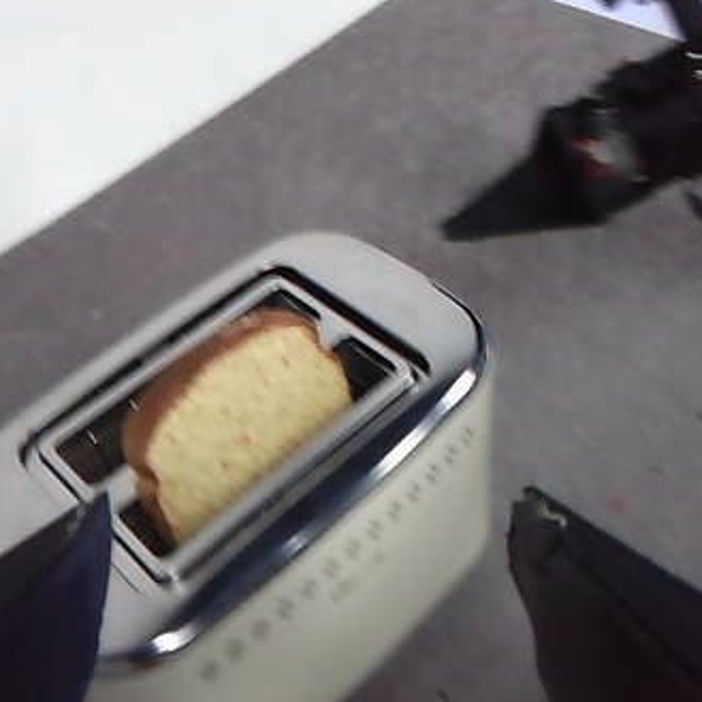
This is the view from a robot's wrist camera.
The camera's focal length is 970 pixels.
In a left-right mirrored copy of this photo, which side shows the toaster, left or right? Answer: right
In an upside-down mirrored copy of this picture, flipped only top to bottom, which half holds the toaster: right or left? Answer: left
